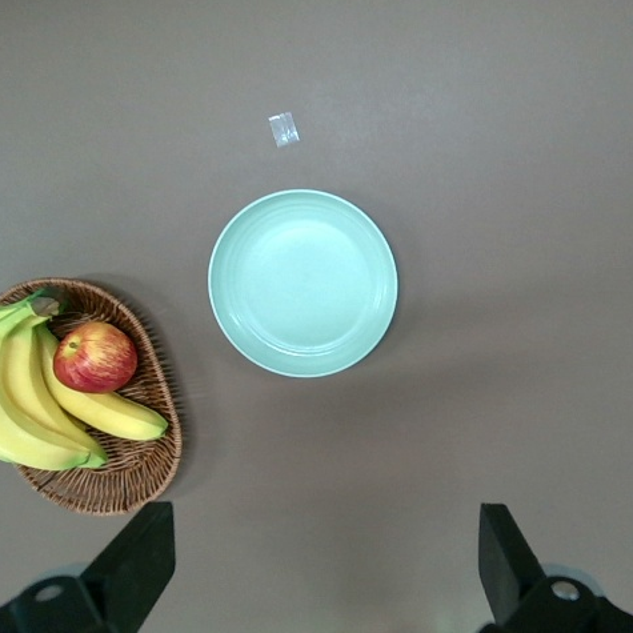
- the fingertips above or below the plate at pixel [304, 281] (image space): Below
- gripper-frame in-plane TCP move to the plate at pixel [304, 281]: Left: 5.2 cm; up: 6.7 cm
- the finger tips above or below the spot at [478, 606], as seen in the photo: Above
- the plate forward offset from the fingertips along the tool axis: 40.0 cm
